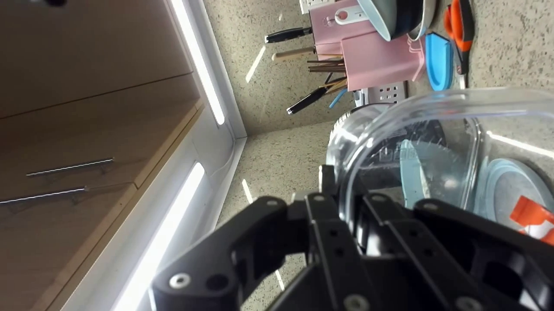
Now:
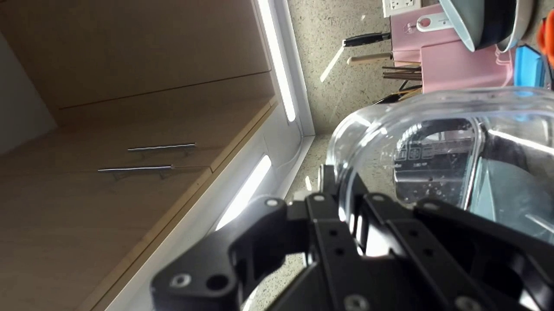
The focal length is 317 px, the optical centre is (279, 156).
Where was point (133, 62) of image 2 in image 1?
[25, 71]
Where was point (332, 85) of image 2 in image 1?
[258, 84]
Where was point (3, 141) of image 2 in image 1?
out of view
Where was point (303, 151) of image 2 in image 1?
[236, 154]
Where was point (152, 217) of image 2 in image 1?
[65, 252]
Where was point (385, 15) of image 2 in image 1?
[303, 12]
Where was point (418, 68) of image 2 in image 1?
[341, 60]
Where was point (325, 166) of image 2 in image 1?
moved
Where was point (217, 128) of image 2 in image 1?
[138, 138]
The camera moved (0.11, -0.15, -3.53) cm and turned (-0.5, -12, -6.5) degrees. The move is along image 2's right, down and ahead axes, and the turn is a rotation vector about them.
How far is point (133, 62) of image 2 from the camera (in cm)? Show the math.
In image 1: (25, 71)
Lens distortion: small
Corrected for the turn = (25, 71) rotated by (0.5, 12, 6.5) degrees = (128, 57)
Parallax in x = 128 - 133 = -5 px, too small to triangulate
Estimated depth ≈ 104.5 cm
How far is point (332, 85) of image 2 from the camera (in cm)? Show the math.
In image 1: (258, 84)
Lens distortion: small
Corrected for the turn = (258, 84) rotated by (0.5, 12, 6.5) degrees = (333, 82)
Parallax in y = 82 - 85 = -3 px, too small to triangulate
Estimated depth ≈ 118.7 cm
